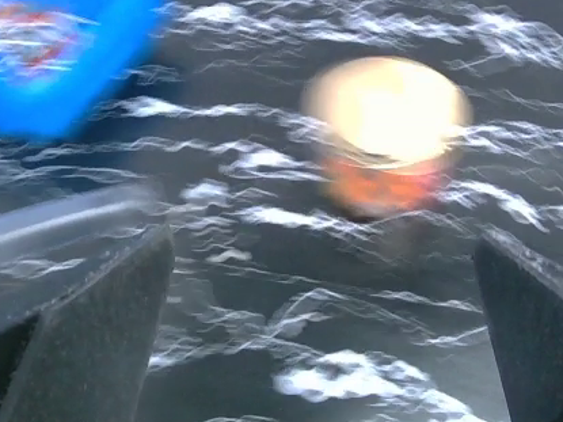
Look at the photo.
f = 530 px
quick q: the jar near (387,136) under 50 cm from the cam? Yes.
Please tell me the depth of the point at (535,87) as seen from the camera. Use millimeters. About 390 mm from the camera.
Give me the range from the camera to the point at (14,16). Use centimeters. Roughly 48.0 cm.
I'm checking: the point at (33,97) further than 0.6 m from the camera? No.
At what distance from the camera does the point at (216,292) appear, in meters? Roughly 0.326 m.
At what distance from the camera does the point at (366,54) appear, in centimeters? The camera is 42.9 cm from the point at (366,54).
